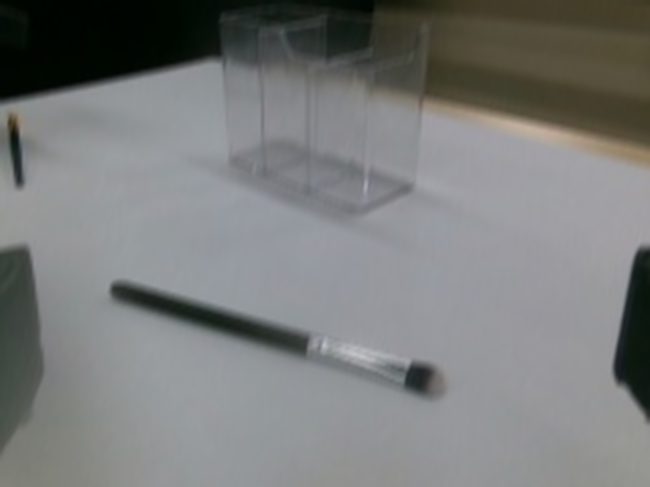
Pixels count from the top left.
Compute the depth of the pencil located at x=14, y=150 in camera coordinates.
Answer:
0.414 m.
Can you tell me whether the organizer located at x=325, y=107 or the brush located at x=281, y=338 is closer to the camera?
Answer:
The brush.
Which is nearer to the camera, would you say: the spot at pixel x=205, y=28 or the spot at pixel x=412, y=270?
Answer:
The spot at pixel x=412, y=270.
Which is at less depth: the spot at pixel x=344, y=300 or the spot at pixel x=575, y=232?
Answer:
The spot at pixel x=344, y=300.
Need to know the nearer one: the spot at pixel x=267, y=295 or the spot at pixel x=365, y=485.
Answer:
The spot at pixel x=365, y=485.
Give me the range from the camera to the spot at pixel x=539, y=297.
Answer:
0.278 m.
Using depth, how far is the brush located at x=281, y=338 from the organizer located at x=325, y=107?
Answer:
0.152 m.
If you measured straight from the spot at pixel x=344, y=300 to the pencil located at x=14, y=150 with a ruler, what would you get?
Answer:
0.291 m.
